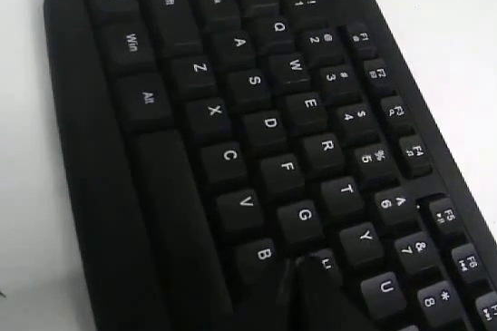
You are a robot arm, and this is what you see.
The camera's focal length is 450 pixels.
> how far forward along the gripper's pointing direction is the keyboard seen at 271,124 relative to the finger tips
That'd be 67 mm.
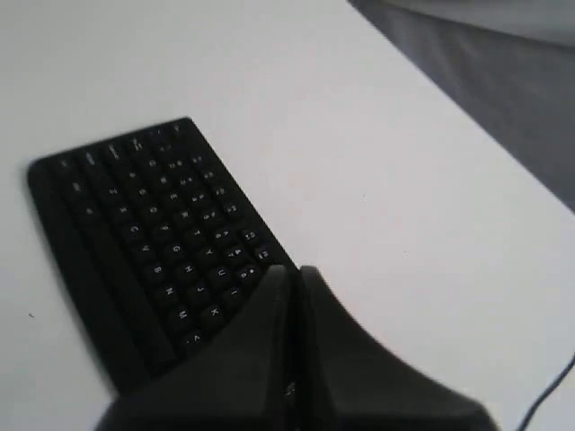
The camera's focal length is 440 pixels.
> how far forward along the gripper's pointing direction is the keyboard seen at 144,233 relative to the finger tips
That'd be 205 mm.
